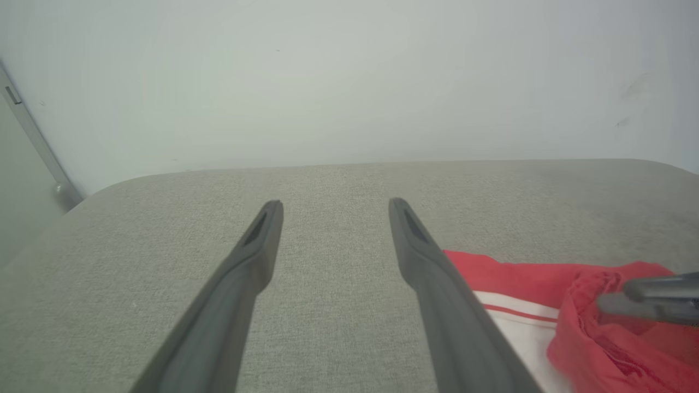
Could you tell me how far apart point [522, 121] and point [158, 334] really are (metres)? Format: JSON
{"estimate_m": 0.766}
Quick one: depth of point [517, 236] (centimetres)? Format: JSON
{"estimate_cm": 29.4}
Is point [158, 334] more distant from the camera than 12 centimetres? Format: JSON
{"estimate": true}
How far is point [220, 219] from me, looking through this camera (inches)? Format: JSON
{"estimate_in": 12.7}
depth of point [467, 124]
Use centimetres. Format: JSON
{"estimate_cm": 62.9}
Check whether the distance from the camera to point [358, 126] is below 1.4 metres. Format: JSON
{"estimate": true}
